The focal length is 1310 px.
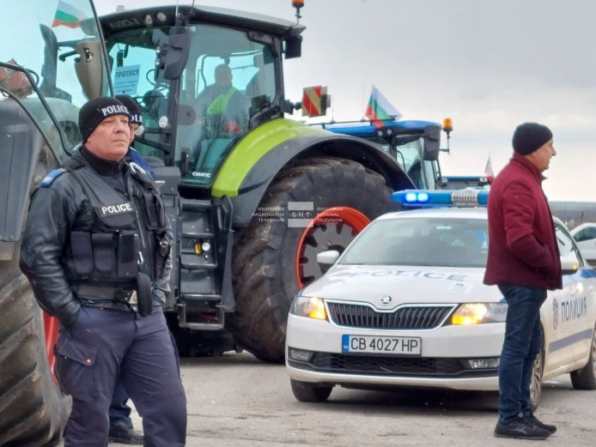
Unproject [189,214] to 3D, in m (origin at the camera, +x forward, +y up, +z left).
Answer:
(10.58, 0.08, 0.88)

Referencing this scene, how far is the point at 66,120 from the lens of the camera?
6.93 m

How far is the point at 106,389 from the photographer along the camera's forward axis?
4961 mm

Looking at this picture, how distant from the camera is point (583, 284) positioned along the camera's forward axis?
33.6 feet

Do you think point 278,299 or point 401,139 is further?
point 401,139

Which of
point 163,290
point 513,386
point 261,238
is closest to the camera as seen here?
point 163,290

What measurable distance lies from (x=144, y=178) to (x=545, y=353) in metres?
4.50

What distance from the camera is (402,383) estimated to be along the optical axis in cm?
845

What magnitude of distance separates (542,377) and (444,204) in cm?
348

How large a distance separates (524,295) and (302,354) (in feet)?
6.28

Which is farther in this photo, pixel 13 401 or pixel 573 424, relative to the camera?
pixel 573 424

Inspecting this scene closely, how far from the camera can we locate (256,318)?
10.8m

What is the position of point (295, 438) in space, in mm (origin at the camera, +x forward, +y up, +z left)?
(7258, -1196, 12)

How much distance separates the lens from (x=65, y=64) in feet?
23.0

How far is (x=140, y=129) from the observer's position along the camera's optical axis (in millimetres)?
8027

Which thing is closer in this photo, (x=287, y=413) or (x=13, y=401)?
(x=13, y=401)

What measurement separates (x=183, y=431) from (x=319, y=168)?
6.56 metres

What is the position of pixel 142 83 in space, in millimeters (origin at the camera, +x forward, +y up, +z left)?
(10827, 1161, 1286)

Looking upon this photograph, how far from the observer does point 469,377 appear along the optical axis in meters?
8.39

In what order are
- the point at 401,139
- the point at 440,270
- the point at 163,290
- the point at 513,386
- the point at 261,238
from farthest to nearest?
the point at 401,139
the point at 261,238
the point at 440,270
the point at 513,386
the point at 163,290

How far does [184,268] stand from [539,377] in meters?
3.02

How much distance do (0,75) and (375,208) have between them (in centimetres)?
606

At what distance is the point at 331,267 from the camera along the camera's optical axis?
32.1 ft
